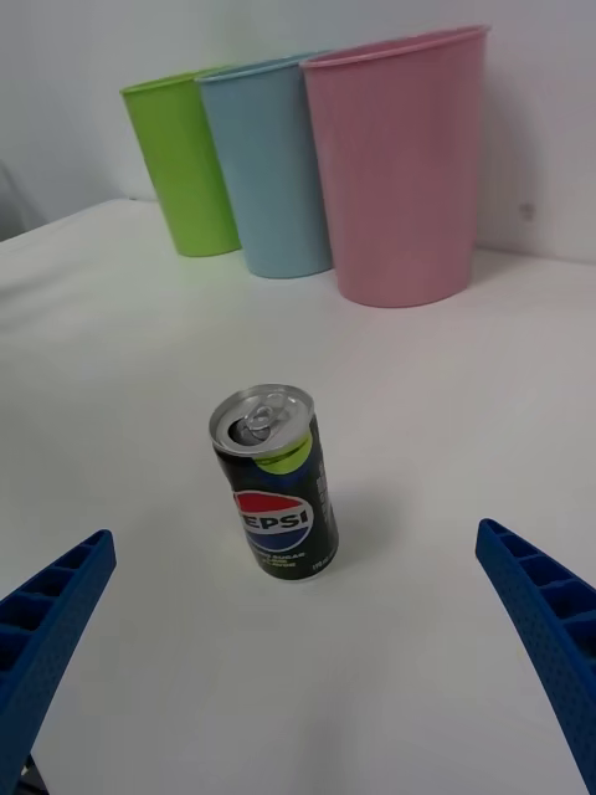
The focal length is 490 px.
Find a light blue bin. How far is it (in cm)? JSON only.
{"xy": [266, 169], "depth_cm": 53.0}
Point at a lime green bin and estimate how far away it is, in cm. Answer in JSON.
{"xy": [184, 162], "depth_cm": 63.9}
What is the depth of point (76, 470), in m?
0.39
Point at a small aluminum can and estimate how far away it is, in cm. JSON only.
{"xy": [278, 478], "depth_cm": 22.6}
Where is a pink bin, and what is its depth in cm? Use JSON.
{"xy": [396, 169], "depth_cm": 42.1}
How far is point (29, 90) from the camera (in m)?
1.18
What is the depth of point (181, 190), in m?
0.67
